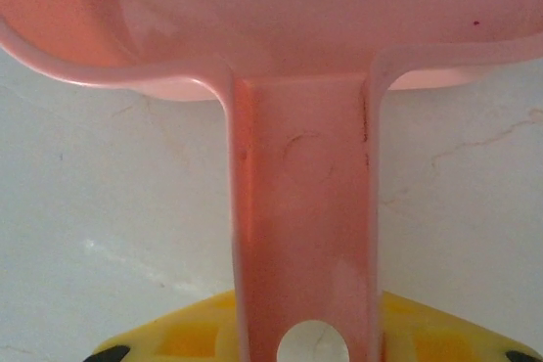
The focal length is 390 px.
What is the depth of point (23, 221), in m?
0.114
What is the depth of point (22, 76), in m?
0.111
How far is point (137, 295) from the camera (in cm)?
11.3
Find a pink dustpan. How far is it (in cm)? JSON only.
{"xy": [294, 26], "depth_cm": 10.4}
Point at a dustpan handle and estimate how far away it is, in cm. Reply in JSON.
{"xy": [303, 134], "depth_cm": 7.0}
